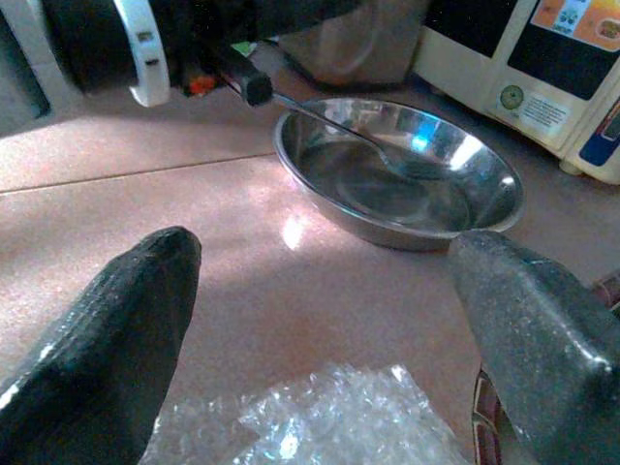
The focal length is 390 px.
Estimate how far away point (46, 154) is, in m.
0.255
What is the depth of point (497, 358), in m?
0.077
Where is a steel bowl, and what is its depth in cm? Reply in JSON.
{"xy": [390, 208], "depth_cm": 25.8}
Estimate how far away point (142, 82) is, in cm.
15.5
